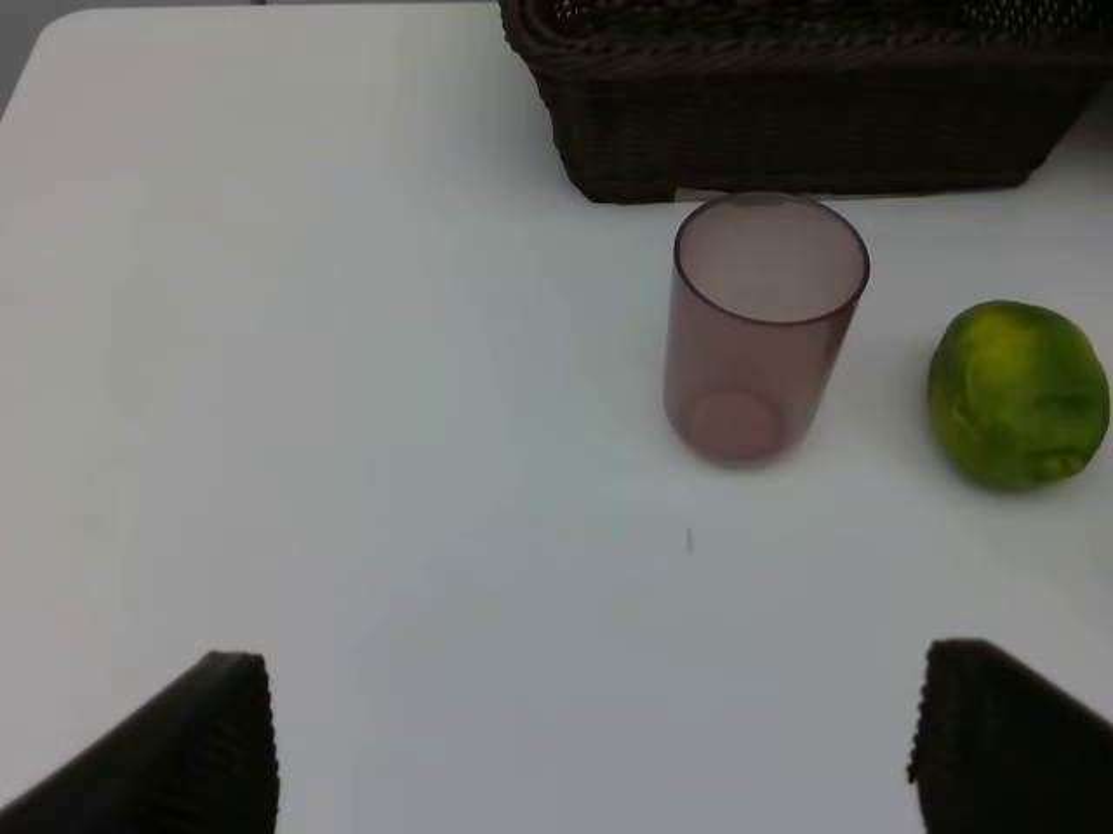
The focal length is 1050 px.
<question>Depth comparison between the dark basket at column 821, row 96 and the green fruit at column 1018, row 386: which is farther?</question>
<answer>The more distant is the dark basket.</answer>
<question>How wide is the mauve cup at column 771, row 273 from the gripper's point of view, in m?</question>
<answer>0.062 m or so.</answer>
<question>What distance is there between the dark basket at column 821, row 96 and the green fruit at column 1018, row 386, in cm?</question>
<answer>15.8 cm or so.</answer>
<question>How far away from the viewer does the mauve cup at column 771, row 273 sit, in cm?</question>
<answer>That's 39.4 cm.</answer>
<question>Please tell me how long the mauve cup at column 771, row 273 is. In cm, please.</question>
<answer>Estimated 10.6 cm.</answer>
